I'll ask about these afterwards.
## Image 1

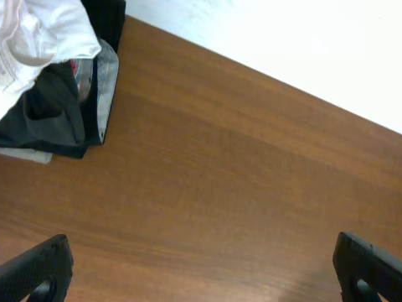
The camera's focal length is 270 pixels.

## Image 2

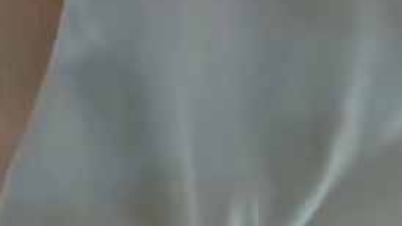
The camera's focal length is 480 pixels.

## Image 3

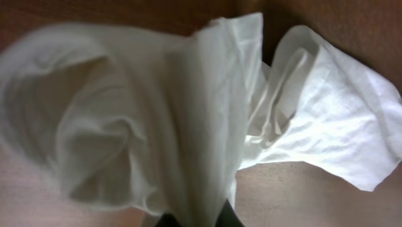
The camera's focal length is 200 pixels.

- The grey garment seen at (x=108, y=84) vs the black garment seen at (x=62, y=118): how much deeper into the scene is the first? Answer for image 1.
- 10.9 centimeters
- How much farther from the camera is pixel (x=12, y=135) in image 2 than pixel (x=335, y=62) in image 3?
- 5.2 centimeters
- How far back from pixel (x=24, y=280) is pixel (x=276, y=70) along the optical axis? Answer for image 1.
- 49.7 centimeters
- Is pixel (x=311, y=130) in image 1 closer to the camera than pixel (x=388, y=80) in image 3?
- no
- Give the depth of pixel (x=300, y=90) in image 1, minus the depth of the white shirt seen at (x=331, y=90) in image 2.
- 41.0 centimeters
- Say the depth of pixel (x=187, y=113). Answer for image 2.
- 20.4 centimeters
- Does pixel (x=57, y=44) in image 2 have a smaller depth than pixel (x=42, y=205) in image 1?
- yes
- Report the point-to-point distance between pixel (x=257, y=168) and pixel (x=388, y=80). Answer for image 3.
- 18.1 centimeters
